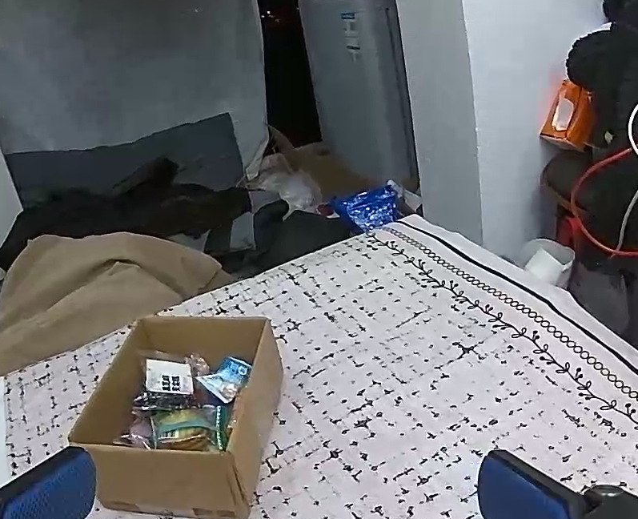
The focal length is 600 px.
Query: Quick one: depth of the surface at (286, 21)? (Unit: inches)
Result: I'd estimate 86.9 inches.
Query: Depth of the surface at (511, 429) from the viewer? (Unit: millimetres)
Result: 539 millimetres.
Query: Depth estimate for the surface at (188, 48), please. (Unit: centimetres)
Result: Estimated at 207.7 centimetres.
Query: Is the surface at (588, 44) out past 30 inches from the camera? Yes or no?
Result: yes
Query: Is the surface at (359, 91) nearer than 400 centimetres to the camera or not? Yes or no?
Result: yes
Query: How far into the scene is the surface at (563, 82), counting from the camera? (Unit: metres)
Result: 1.174 metres or so.
